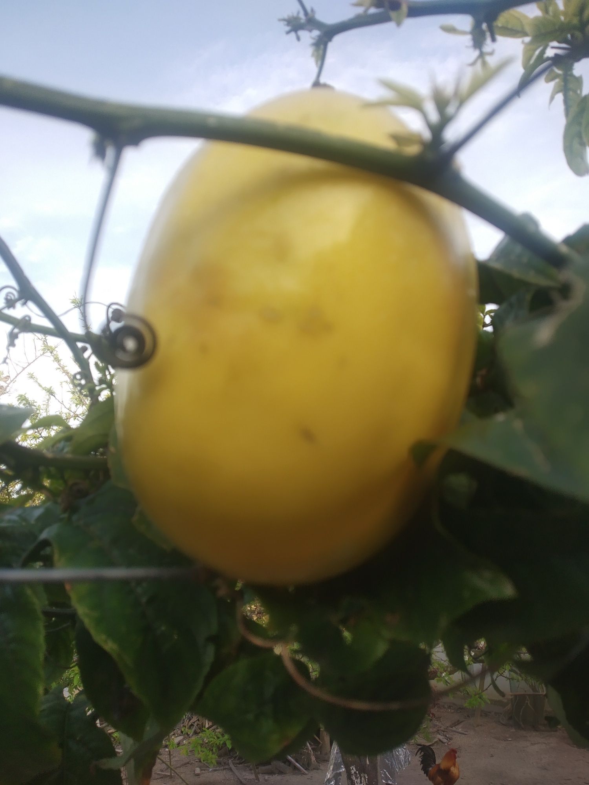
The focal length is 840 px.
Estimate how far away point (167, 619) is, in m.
0.20
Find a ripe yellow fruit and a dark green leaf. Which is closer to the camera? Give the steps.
Ripe yellow fruit: at (293, 351), depth ~ 14.1 cm
Dark green leaf: at (138, 607), depth ~ 19.8 cm
Comparison: 14.1 < 19.8
Closer: ripe yellow fruit
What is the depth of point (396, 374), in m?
0.15
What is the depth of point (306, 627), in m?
0.18
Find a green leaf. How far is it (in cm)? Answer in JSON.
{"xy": [384, 599], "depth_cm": 17.0}
